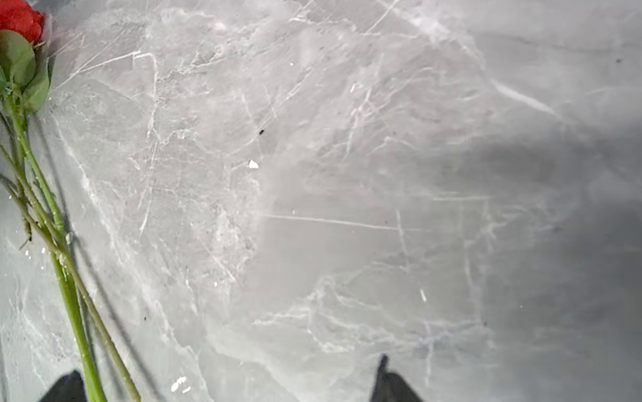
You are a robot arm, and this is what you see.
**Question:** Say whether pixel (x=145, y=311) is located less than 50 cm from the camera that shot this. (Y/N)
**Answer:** Y.

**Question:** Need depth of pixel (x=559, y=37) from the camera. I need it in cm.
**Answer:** 17.5 cm.

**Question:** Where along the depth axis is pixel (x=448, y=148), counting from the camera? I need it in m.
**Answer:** 0.188 m.

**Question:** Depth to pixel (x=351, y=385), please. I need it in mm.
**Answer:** 194 mm.

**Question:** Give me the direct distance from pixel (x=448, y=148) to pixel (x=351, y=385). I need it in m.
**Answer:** 0.094 m.

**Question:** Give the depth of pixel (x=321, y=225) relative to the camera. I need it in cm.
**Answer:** 21.0 cm.

